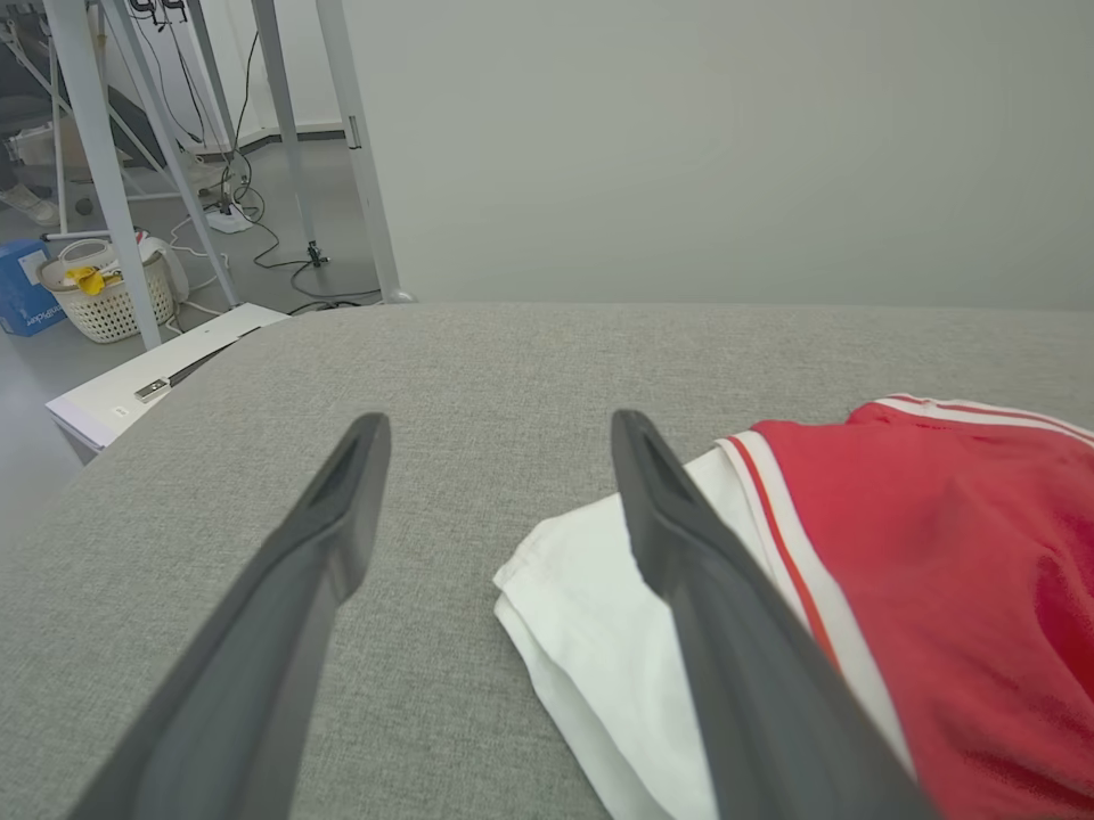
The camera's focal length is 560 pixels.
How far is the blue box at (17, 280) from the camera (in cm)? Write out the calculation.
Actual size ≈ 18.9 cm
Opposite edges: (0, 246), (41, 328)
Size in pixels = √((41 − 0)² + (328 − 246)²) = 92 px
Distance from the camera = focal length × actual size ÷ size in pixels = 560 × 18.9 ÷ 92 = 115.0 cm
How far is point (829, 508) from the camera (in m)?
0.193
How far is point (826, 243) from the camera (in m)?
0.528
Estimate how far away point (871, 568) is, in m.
0.175
